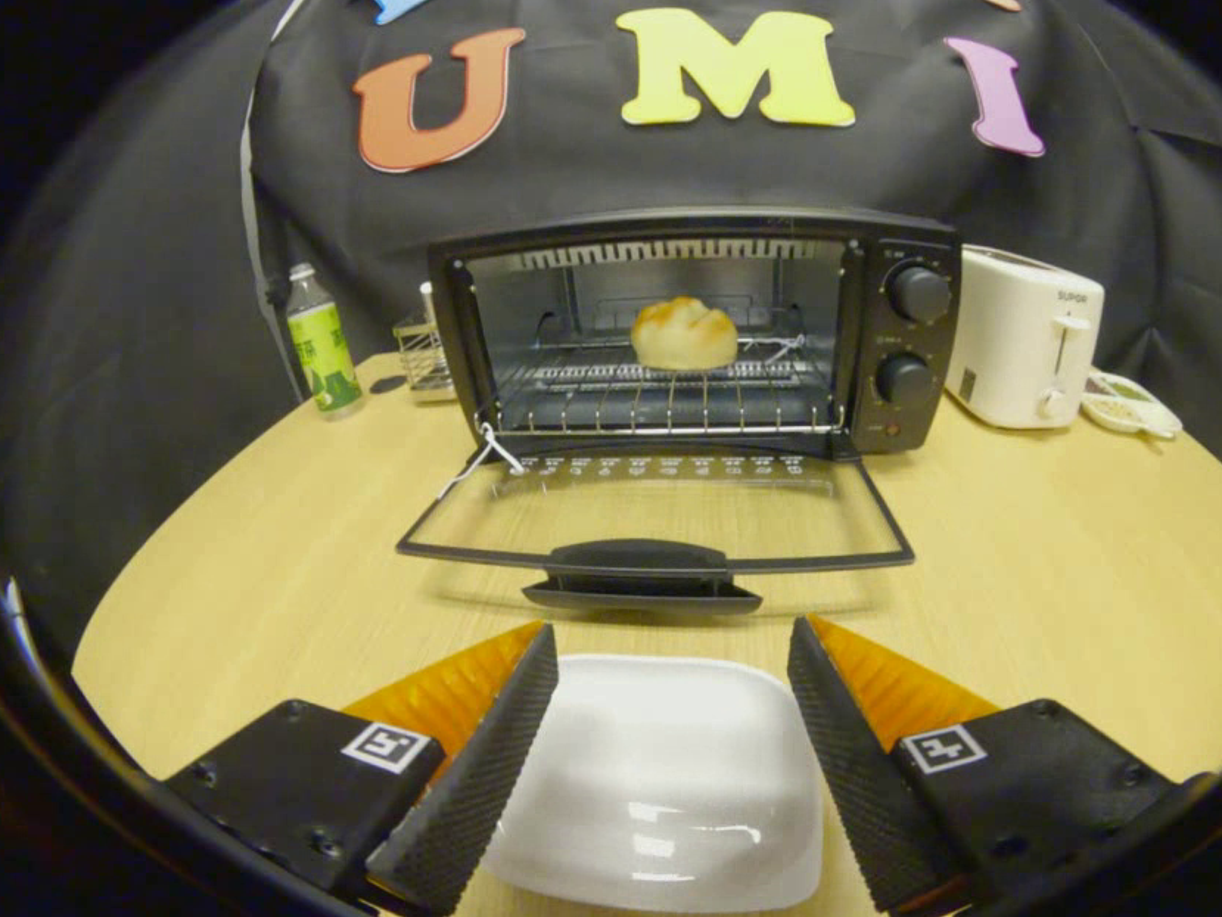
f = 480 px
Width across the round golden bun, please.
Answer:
7.3 cm
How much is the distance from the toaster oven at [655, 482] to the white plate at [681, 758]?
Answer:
21.0 cm
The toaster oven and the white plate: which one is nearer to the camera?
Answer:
the white plate
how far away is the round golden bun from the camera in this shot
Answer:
31.3 cm
